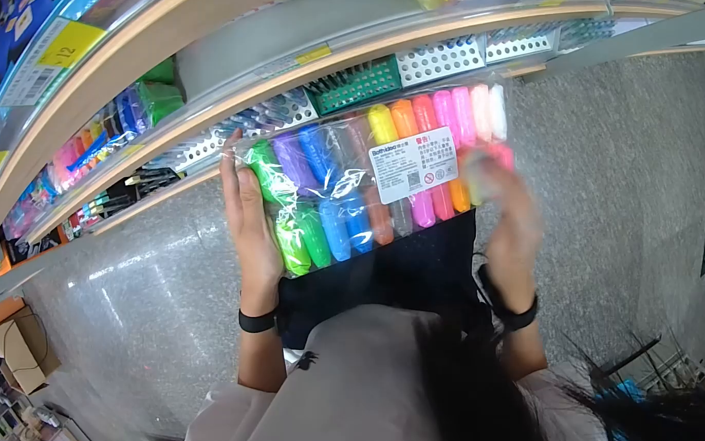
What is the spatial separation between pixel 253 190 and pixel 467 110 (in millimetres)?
221

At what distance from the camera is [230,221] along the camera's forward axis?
10.95 inches

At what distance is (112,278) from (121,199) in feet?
1.437

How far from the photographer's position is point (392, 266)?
395 millimetres

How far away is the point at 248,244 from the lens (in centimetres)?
27.6

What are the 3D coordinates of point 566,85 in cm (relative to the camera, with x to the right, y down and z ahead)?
(51.4, -32.0, 57.7)

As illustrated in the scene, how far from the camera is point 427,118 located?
0.283m

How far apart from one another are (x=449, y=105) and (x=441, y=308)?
10.78 inches

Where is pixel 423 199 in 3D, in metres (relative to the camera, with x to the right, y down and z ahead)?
(0.070, -0.021, 0.307)

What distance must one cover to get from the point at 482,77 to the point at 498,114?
9.18 inches

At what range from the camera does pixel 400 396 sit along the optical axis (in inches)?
9.66

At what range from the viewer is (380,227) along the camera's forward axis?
0.981 feet

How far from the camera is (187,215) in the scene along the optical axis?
2.421 ft

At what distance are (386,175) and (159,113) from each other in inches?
10.15

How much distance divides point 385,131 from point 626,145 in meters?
0.786

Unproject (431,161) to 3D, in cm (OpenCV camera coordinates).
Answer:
(7.3, -5.4, 28.3)

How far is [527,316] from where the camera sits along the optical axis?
310 mm

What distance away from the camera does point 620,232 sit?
0.657 m
